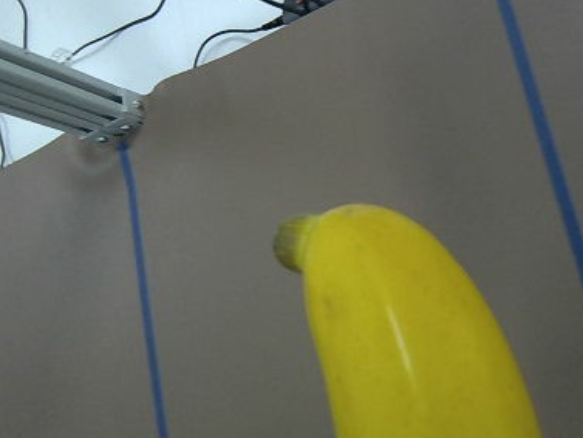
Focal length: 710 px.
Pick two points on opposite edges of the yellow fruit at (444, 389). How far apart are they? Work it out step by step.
True span ~ 3.9 cm
Endpoints: (335, 418), (518, 371)
Apparent span = sqrt((518 - 335)**2 + (418 - 371)**2) = 189 px
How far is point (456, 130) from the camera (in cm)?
55.0
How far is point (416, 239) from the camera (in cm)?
16.5
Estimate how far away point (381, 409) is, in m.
0.139
